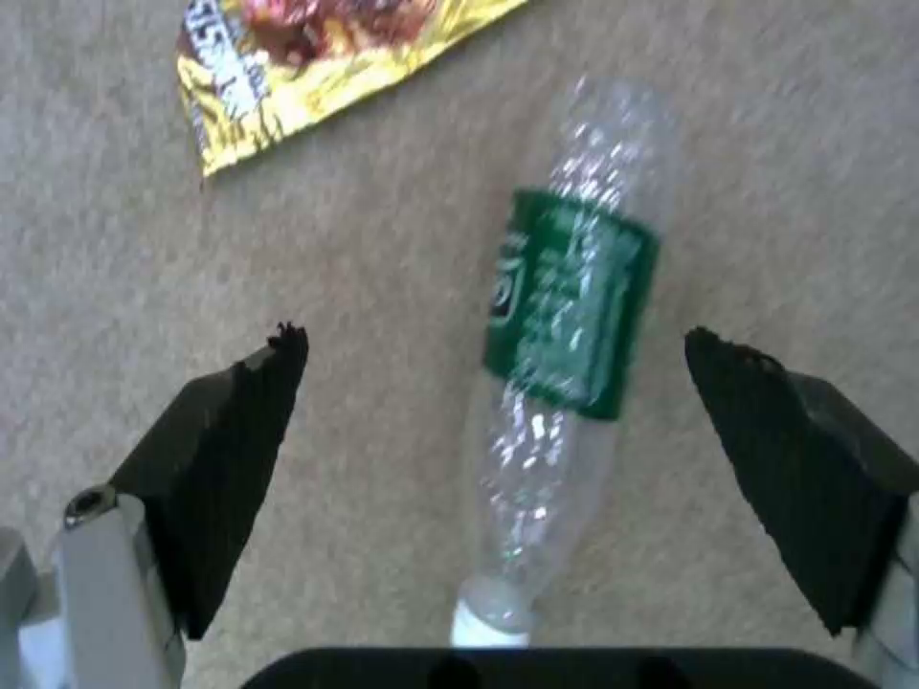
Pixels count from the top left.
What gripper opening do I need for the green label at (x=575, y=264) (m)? 0.054 m
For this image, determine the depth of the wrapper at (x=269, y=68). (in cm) 22.6 cm
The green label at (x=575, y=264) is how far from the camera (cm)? 16.2 cm
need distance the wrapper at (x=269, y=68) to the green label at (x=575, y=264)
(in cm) 17.0 cm
